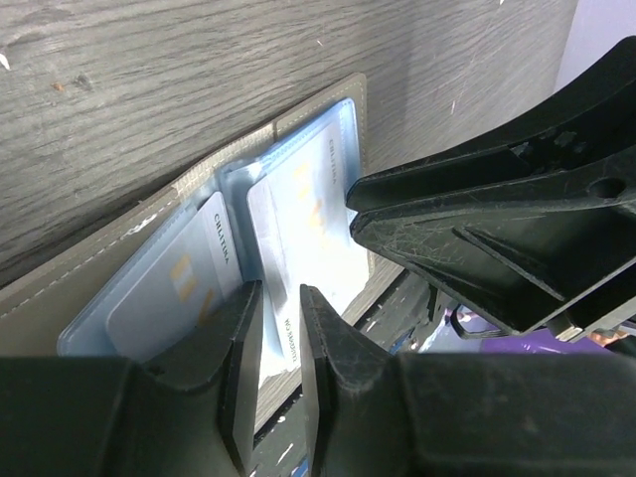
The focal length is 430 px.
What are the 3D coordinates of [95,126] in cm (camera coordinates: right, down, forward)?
(-4.9, -2.5, 9.2)

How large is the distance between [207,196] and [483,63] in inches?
9.76

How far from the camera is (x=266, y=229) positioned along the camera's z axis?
13.9cm

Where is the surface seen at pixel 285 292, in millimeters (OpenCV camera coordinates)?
(-12, 20, 158)

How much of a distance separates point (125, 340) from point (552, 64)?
53.9cm

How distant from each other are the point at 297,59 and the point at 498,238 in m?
0.094

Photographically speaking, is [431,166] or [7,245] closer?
[7,245]

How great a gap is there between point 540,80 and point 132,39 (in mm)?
479

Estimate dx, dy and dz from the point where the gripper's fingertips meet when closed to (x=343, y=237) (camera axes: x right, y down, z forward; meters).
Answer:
(0.025, -0.019, 0.036)

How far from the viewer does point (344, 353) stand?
8.6cm

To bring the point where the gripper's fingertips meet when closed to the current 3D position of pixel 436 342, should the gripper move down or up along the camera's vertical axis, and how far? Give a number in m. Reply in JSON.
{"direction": "down", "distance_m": 0.085}

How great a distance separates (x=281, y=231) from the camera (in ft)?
0.481

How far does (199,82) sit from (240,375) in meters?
0.075

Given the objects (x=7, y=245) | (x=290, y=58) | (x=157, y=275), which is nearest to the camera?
(x=7, y=245)

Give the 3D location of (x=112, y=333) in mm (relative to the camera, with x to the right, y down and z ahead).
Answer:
(-52, 24, 104)

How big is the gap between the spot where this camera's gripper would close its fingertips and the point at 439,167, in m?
0.081

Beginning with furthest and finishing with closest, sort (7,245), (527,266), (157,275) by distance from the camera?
(527,266) → (157,275) → (7,245)

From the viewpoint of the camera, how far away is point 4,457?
0.092ft

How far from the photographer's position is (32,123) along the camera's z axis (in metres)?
0.081

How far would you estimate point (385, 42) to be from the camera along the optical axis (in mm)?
183

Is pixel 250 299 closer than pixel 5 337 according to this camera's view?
No

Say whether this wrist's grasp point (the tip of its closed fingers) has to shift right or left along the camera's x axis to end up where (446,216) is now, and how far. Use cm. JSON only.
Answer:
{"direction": "right", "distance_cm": 5.8}

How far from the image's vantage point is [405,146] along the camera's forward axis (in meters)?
0.234

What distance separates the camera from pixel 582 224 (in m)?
0.155

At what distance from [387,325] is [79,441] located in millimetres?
285

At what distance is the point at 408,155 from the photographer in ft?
0.790
